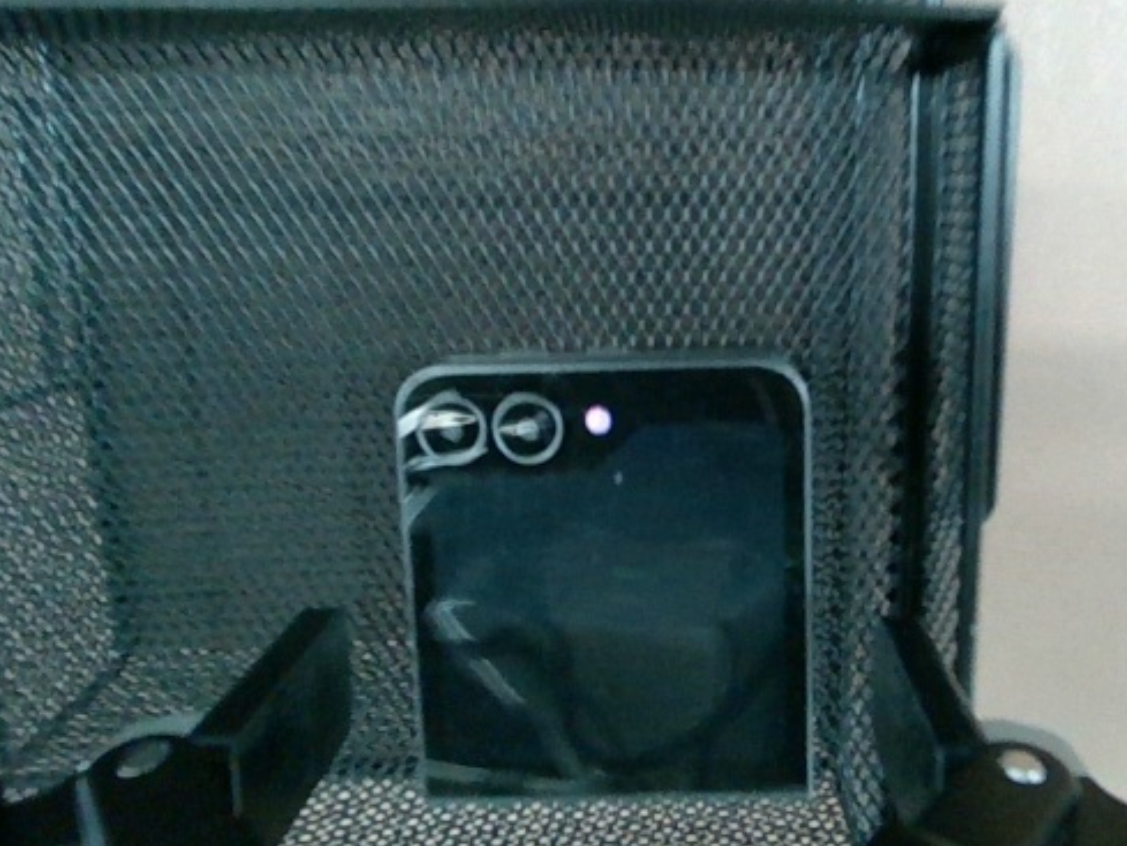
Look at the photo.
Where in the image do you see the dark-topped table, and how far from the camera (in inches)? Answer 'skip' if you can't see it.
skip

